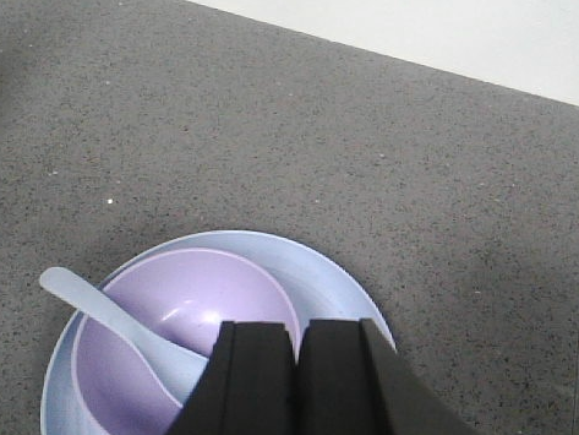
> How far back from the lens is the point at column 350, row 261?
It's 18.6 inches away.
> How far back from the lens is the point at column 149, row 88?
It's 23.1 inches away.
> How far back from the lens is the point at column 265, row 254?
It's 17.7 inches away.
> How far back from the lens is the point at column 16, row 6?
It's 25.8 inches away.
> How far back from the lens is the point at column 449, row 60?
It's 24.1 inches away.
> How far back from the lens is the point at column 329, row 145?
It's 21.7 inches away.
